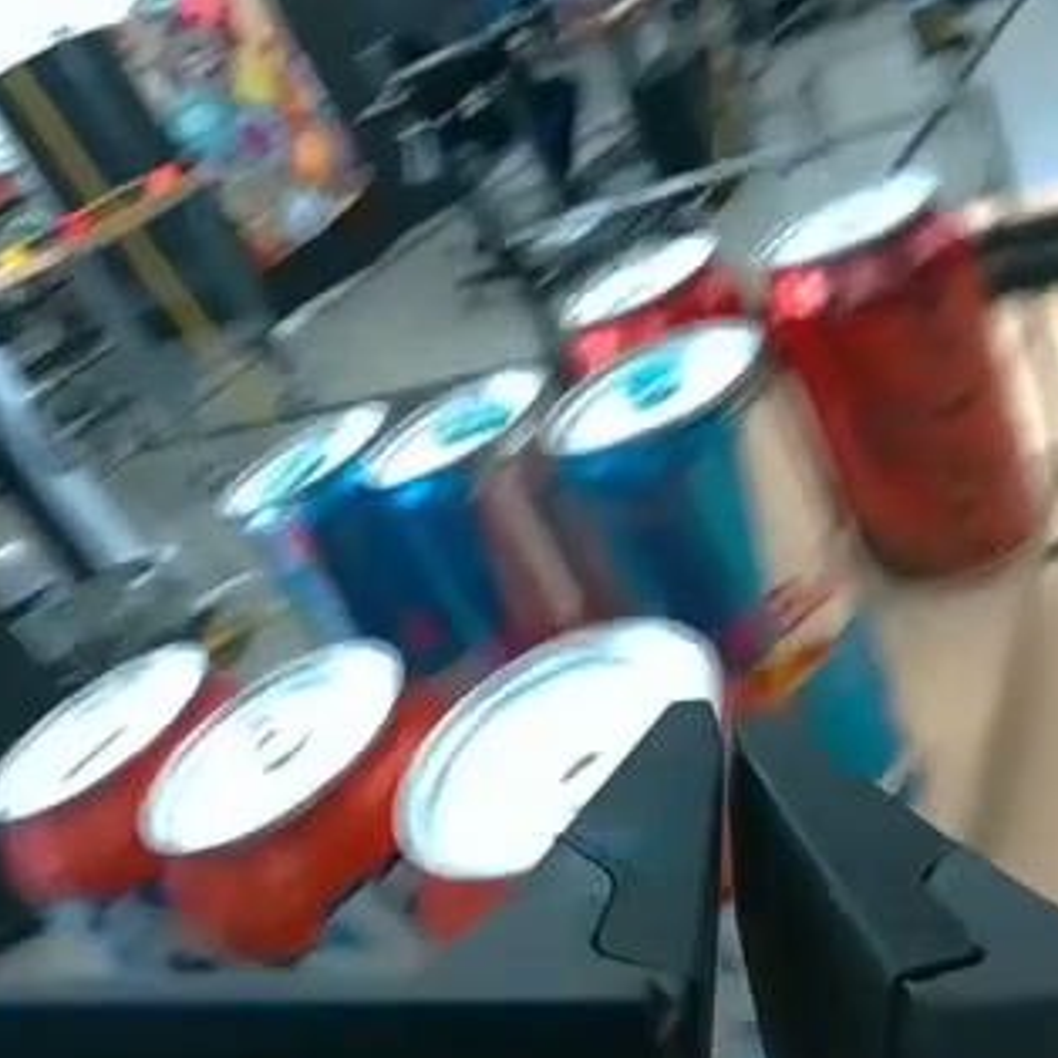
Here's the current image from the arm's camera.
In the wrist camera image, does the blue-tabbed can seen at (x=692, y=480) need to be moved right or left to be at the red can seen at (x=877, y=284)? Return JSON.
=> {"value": "right"}
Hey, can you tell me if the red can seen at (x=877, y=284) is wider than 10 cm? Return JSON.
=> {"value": false}
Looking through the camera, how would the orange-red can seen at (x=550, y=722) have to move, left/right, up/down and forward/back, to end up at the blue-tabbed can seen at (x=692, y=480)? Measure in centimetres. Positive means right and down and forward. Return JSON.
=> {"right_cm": 2.7, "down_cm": -4.4, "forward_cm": 5.7}
